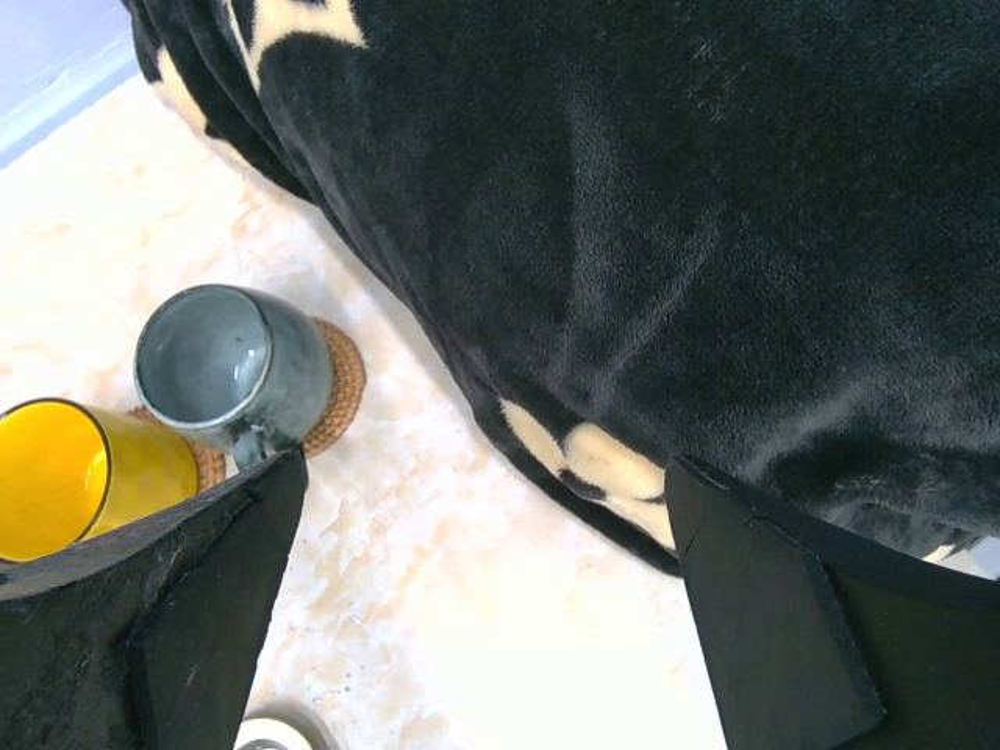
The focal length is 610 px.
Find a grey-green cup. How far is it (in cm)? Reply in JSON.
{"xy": [235, 371], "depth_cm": 39.7}
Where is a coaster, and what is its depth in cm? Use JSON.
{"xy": [349, 366], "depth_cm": 40.4}
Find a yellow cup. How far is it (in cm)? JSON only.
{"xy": [85, 472], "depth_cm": 38.9}
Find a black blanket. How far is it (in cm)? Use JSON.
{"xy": [672, 227], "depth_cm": 15.6}
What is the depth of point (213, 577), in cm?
10.3
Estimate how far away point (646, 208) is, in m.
0.157
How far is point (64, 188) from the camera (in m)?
0.472
